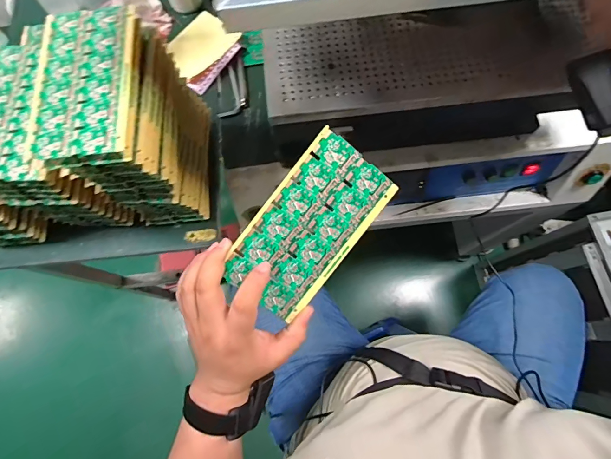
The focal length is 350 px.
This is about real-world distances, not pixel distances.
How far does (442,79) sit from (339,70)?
12.1cm

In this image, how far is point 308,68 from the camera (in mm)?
422

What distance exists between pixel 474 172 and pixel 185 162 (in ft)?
1.70

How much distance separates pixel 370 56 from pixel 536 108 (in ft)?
1.04

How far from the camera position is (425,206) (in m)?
0.71

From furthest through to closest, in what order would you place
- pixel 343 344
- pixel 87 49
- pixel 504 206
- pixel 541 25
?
1. pixel 504 206
2. pixel 343 344
3. pixel 541 25
4. pixel 87 49

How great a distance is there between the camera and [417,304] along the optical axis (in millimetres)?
1277

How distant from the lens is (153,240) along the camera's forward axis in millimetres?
568

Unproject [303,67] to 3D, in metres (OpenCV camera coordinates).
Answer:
(-0.003, -0.194, 0.422)

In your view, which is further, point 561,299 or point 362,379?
point 561,299

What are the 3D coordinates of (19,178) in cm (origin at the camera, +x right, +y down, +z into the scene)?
(-30.4, -5.5, 37.5)

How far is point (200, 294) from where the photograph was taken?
12.84 inches

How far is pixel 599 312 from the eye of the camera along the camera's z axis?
2.519 feet

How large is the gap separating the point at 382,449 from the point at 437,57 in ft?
1.37

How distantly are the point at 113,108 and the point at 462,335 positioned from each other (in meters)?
0.69

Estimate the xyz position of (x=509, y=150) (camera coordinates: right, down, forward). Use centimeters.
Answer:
(33.8, -13.1, 58.4)

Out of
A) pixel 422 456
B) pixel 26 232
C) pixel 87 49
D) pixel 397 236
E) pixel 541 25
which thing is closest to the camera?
pixel 422 456

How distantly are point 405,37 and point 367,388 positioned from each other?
0.43 metres

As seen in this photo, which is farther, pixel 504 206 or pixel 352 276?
pixel 352 276

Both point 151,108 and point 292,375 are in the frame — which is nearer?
point 151,108

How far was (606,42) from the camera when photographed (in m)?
0.33

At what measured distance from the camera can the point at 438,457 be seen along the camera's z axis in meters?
0.28

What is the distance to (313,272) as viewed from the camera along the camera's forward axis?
35.8cm
